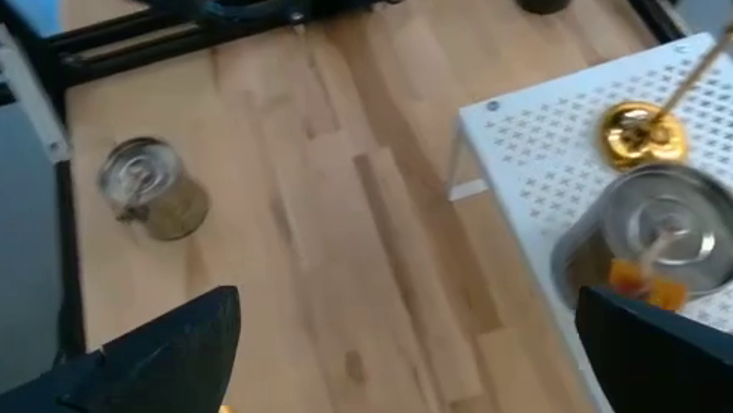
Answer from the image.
**In terms of distance to the camera, which is greater: the point at (712, 383) or the point at (708, 211)? Reply in plain English.**
The point at (708, 211).

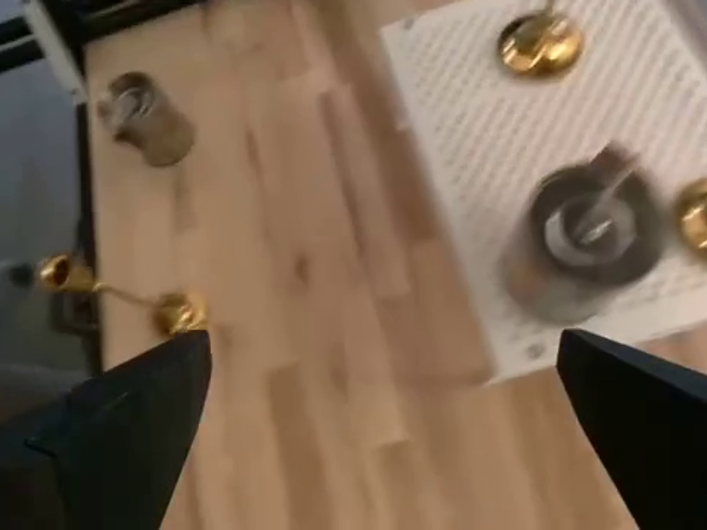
**In terms of distance to the camera, which is greater: the point at (544, 271) or the point at (236, 121)? Reply in plain English.**
The point at (236, 121).

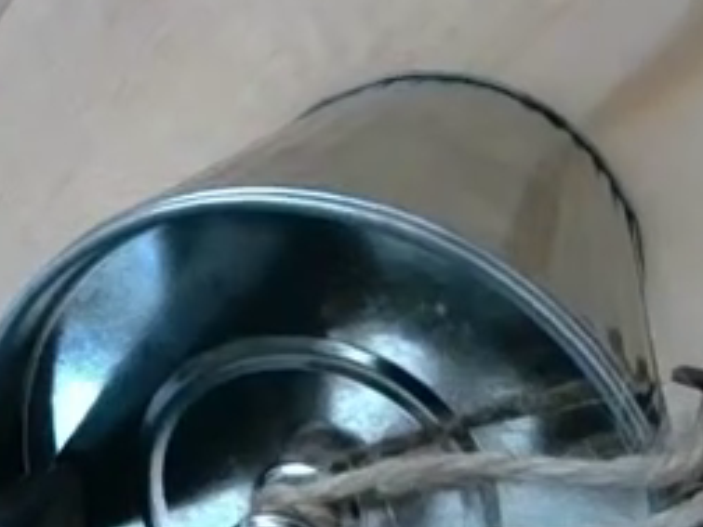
**In terms of distance to the camera, which is greater: the point at (355, 366) or the point at (255, 112)? Reply in plain English.**
The point at (255, 112).

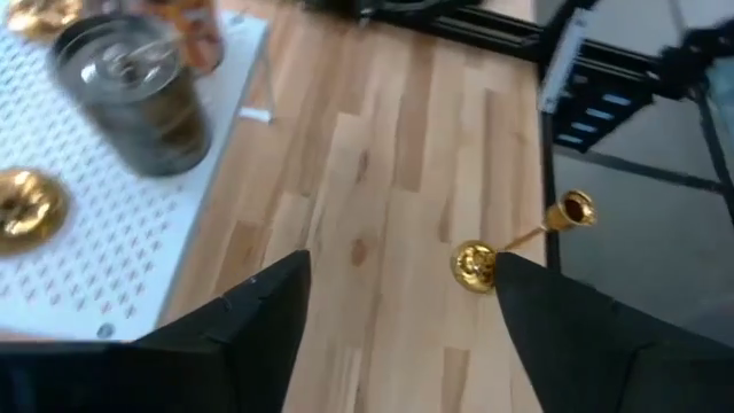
**In terms of distance to the camera, which is greater: the point at (451, 233) or the point at (694, 313)? Reply in plain English.**
The point at (694, 313).

